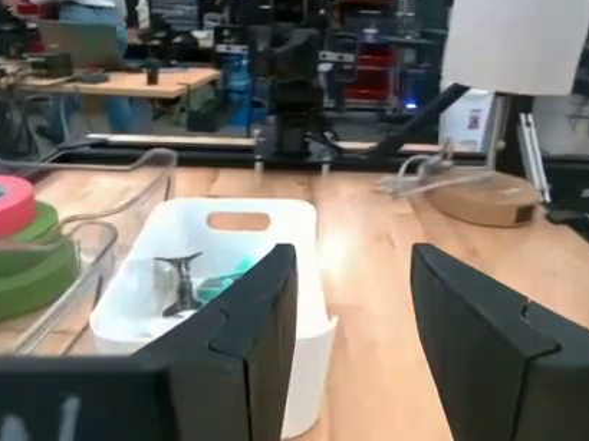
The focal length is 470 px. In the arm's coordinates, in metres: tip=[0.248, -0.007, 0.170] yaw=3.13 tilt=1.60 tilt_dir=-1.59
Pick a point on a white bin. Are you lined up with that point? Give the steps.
White bin: pixel (140, 312)
Going straight down, the gripper lands: below the image
Gap right in the image ~ -0.131 m
Gap up in the image ~ 0.192 m
Image right, in the arm's axes = (cos(yaw), sin(yaw)) = (cos(3.13), sin(3.13)) = (-1.000, 0.012)
Image up, in the arm's axes = (-sin(yaw), cos(yaw)) = (-0.012, -1.000)
Move = gap right * image right + gap up * image up = -0.131 * (-1.000, 0.012) + 0.192 * (-0.012, -1.000) = (0.129, -0.194) m
New position = tip + move = (0.248, -0.007) + (0.129, -0.194) = (0.377, -0.201) m
Distance to move = sqrt(0.129**2 + (-0.194)**2) = 0.233 m
Lined up (within 0.02 m)? 0.233 >= 0.02, so no
